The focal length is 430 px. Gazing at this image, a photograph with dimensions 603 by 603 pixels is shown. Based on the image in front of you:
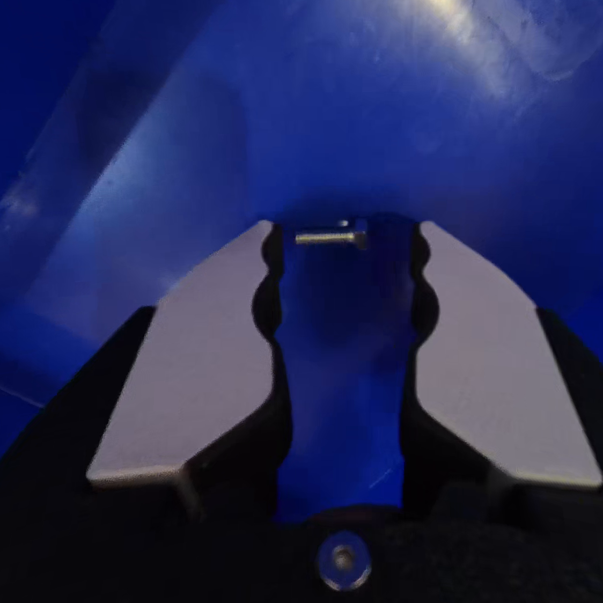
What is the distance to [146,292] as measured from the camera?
16.4 cm

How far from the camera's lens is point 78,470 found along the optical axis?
0.069 metres

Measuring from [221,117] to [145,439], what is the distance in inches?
3.92

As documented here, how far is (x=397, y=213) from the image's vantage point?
0.145 meters

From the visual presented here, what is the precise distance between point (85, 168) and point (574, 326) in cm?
18.2

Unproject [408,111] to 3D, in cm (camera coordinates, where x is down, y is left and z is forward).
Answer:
(-6.1, -3.5, 12.9)

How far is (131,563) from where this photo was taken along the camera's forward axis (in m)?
0.055

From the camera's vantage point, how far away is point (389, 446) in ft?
0.649

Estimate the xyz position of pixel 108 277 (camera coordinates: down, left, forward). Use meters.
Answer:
(-0.010, 0.067, 0.162)

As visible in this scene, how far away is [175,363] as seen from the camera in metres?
0.083

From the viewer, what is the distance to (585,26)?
4.45 inches

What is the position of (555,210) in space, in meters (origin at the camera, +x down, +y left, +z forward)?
(-0.033, -0.091, 0.141)

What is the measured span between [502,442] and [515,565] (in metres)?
0.019

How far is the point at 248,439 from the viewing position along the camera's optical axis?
7.2 cm

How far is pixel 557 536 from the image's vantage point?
55 mm
